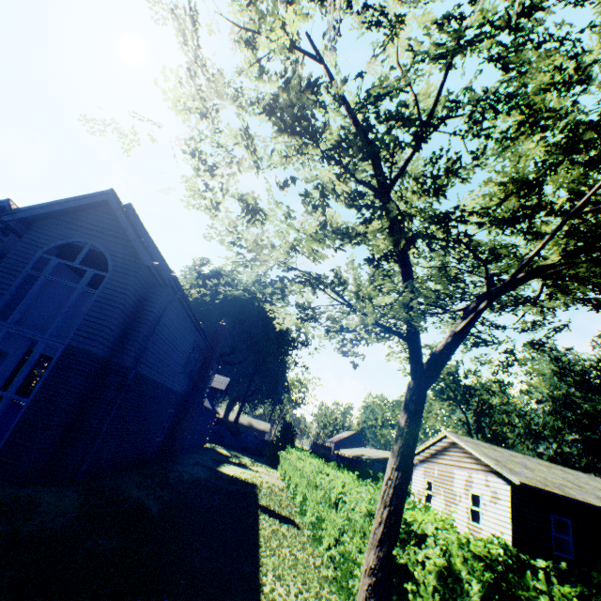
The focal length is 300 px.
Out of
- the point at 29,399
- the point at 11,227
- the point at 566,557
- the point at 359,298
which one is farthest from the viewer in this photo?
the point at 566,557

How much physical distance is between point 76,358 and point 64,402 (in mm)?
1236

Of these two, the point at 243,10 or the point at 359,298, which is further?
the point at 243,10

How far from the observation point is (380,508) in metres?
5.85

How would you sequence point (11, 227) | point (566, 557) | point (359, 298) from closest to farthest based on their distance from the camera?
point (359, 298) → point (11, 227) → point (566, 557)

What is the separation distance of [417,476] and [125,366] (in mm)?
22977

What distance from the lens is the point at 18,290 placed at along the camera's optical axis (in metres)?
10.4

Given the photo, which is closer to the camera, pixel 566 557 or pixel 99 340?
pixel 99 340

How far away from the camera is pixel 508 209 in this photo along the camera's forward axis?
734 centimetres

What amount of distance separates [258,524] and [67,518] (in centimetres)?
655

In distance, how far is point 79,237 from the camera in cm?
1043

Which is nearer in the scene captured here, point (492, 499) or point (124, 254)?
point (124, 254)

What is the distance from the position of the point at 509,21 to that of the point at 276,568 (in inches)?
464

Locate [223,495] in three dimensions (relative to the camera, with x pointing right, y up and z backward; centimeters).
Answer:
(-344, -876, -1352)

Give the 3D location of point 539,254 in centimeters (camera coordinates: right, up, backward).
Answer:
(588, 112, -739)

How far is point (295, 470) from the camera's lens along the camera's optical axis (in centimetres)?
2070

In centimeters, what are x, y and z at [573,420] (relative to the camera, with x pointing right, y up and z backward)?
(5297, -2325, -5834)

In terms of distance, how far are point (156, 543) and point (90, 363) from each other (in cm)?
519

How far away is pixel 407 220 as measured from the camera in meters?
8.34

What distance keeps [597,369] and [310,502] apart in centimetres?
7206

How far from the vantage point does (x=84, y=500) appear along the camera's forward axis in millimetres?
7617

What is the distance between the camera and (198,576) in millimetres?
6531

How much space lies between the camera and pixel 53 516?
671 centimetres
